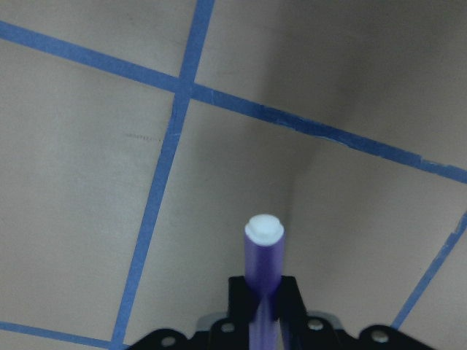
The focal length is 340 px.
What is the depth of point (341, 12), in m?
0.20
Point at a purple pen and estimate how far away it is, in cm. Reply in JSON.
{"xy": [263, 229], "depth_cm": 13.1}
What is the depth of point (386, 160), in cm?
24.6
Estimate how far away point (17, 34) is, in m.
0.20
